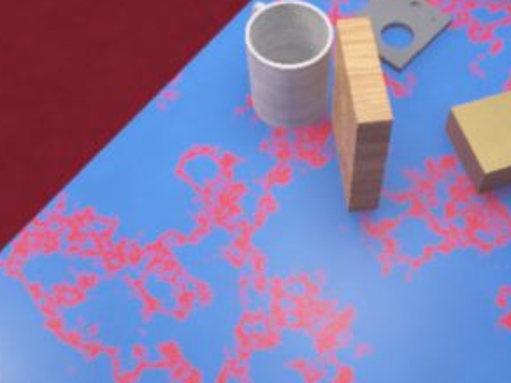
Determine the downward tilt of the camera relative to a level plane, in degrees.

61 degrees.

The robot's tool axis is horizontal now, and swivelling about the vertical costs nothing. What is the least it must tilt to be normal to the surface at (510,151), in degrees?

90 degrees.

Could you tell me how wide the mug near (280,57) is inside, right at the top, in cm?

8 centimetres.

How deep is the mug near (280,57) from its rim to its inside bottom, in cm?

11 centimetres.

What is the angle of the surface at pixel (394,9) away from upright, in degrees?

89 degrees.

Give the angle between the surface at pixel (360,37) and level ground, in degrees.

0 degrees.

